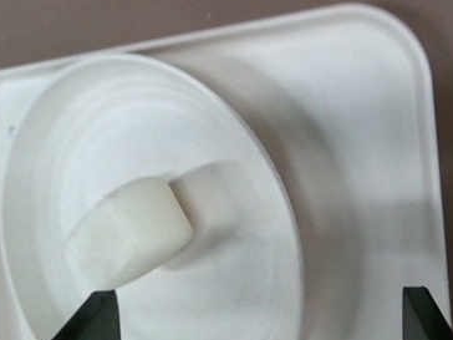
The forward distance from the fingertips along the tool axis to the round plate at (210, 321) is 0.075 m.
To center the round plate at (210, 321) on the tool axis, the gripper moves 0.030 m left and 0.051 m down.
